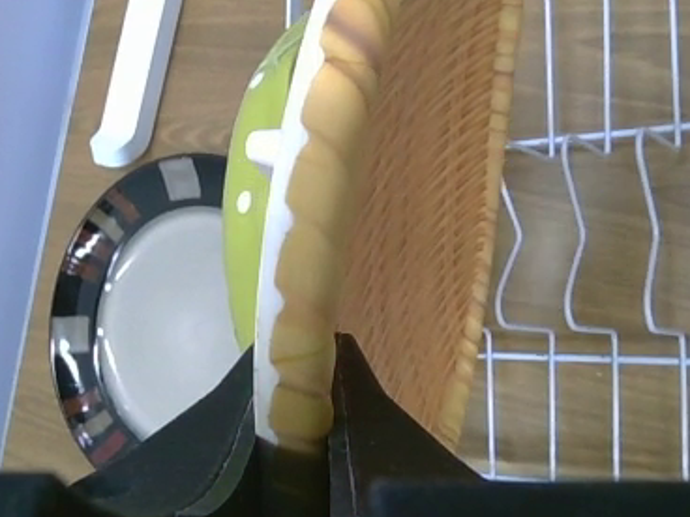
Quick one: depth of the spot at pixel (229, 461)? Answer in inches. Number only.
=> 3.3
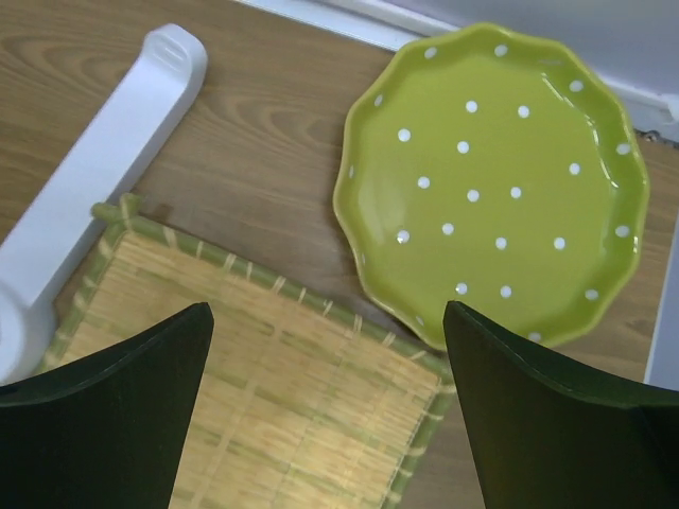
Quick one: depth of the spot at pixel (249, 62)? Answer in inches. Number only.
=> 9.6
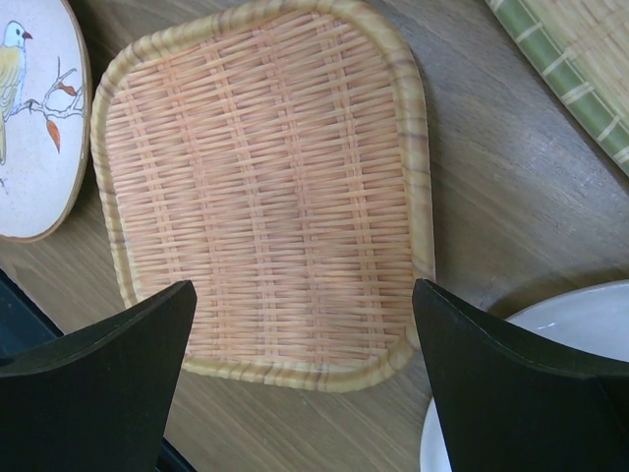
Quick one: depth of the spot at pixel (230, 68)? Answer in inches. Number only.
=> 7.8
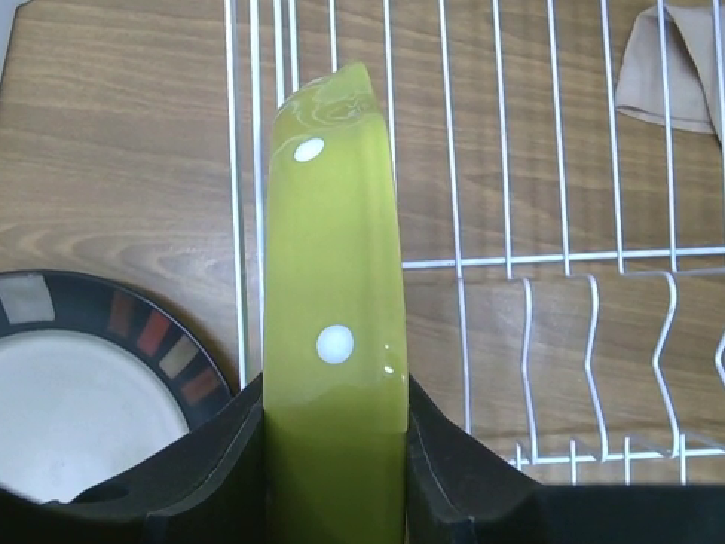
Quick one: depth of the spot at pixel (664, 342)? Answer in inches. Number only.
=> 13.2
